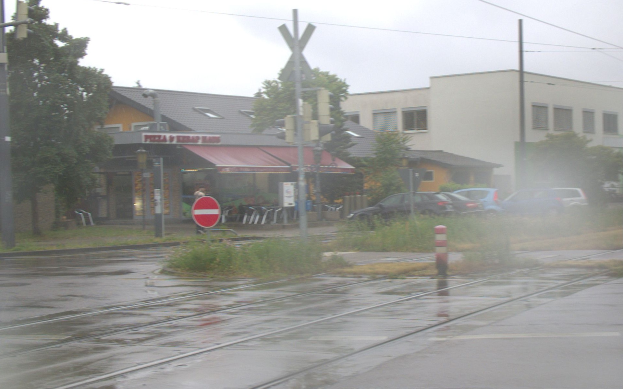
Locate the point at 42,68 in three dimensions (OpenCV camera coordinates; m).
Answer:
(-9.25, -4.20, 38.51)

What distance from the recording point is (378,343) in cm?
1079

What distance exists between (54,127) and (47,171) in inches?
59.5

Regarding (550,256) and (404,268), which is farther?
(550,256)

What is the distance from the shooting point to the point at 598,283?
16471 millimetres

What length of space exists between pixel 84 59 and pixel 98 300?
80.0 ft

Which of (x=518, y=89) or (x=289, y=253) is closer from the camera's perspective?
(x=289, y=253)

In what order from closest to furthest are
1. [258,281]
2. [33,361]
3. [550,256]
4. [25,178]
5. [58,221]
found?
[33,361] → [258,281] → [550,256] → [25,178] → [58,221]

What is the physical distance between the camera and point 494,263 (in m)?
19.9

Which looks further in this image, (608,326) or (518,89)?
(518,89)

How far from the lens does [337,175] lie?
55.1 metres

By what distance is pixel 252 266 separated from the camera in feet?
65.5

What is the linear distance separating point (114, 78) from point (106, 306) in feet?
84.4

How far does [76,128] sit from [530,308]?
28.5 metres

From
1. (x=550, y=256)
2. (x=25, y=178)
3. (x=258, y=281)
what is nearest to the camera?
(x=258, y=281)

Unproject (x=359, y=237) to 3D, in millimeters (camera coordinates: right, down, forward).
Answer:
(1156, 1079, 25654)

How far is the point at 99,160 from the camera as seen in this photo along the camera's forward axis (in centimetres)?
4089

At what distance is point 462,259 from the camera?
22086mm

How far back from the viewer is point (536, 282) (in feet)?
55.4

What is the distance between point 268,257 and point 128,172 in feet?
125

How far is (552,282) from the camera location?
16720 millimetres

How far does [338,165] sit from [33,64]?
17.7 metres

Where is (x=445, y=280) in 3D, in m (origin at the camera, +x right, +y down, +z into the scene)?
(2.16, 1.42, 17.60)
